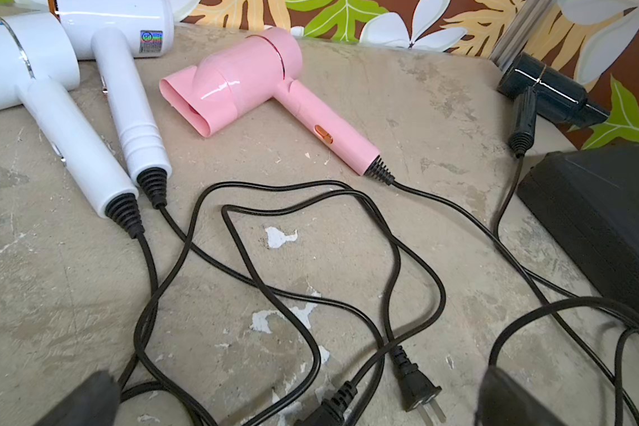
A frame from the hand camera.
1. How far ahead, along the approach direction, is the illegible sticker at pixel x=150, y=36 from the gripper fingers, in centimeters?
It's 36.0 cm.
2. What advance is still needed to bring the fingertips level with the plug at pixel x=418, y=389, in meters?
Approx. 0.114 m.
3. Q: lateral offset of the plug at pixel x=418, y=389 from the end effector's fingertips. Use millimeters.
It's 84 mm to the right.
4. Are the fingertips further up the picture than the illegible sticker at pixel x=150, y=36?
No.
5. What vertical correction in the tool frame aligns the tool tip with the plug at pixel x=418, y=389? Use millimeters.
In the gripper's frame, the vertical correction needed to align with the plug at pixel x=418, y=389 is 158 mm down.
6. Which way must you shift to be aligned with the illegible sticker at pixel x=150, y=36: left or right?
Looks like left.
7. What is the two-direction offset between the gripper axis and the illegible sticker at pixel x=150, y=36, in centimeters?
Go 16.1 cm to the left and 3.6 cm up.
